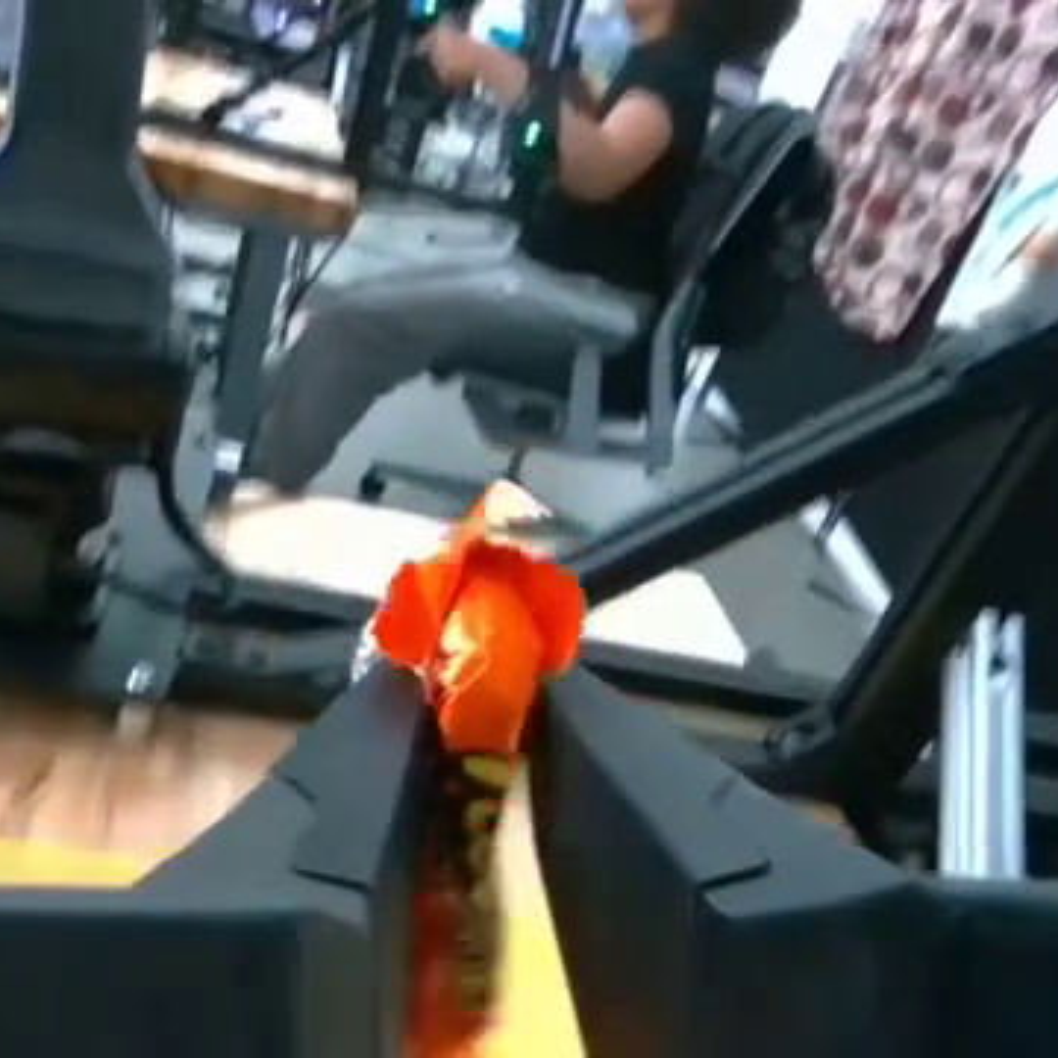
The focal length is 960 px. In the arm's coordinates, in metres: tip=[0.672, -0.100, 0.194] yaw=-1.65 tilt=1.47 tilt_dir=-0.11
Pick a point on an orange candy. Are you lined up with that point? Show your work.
Orange candy: pixel (474, 624)
Where the gripper would land if it went straight down: (485, 703)
Gap right in the image: about -0.007 m
Gap up in the image: about -0.013 m (measured in the arm's xy plane; from this camera angle, the point appears above the landing spot)
Image right, in the arm's axes = (cos(yaw), sin(yaw)) = (cos(-1.65), sin(-1.65)) = (-0.079, -0.997)
Image up, in the arm's axes = (-sin(yaw), cos(yaw)) = (0.997, -0.079)
Move = gap right * image right + gap up * image up = -0.007 * (-0.079, -0.997) + (-0.013) * (0.997, -0.079) = (-0.012, 0.008) m
New position = tip + move = (0.672, -0.100) + (-0.012, 0.008) = (0.660, -0.092) m
Distance to move = sqrt((-0.012)^2 + 0.008^2) = 0.014 m
Lined up (within 0.02 m)? 0.014 < 0.02, so yes
